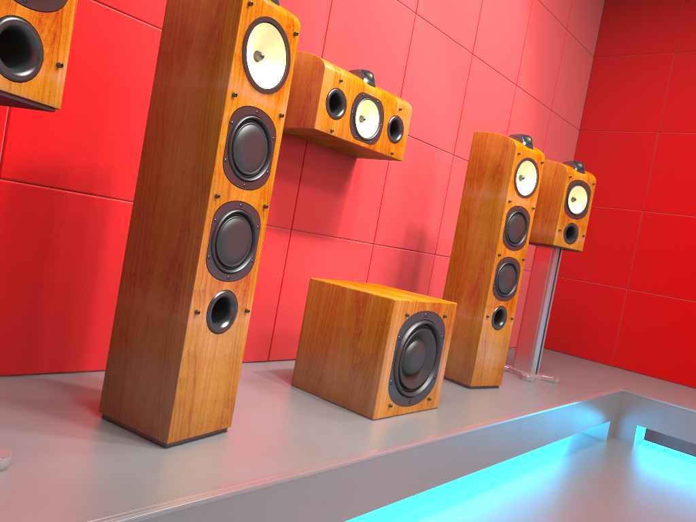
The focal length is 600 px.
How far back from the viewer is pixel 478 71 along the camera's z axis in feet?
9.91

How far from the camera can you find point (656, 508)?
217cm

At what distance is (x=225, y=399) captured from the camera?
142 centimetres

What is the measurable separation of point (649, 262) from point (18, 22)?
3696mm

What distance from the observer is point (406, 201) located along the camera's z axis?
9.00ft

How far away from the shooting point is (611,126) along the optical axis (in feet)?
13.0

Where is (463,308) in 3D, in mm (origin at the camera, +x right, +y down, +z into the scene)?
(473, 194, 2475)

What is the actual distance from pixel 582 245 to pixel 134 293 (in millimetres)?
2211

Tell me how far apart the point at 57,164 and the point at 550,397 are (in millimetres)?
2043

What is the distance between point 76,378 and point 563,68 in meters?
3.32

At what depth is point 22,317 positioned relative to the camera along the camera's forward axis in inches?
61.6

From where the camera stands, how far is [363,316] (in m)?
1.81

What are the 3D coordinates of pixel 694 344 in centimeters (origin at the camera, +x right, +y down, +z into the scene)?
(204, 49, 355)

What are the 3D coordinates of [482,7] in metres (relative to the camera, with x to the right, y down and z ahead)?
(0.66, -1.24, 2.95)

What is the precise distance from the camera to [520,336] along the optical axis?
2.97 meters

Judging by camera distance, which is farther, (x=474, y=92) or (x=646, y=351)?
(x=646, y=351)

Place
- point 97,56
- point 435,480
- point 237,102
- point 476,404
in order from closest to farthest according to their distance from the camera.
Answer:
point 237,102 → point 97,56 → point 435,480 → point 476,404

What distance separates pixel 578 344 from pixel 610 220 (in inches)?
32.9

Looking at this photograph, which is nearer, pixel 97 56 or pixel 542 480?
pixel 97 56

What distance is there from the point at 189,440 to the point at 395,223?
1.58 m

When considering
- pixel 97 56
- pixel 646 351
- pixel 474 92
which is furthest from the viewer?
pixel 646 351

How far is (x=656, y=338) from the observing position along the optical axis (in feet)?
12.1

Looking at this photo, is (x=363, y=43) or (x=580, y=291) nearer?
(x=363, y=43)
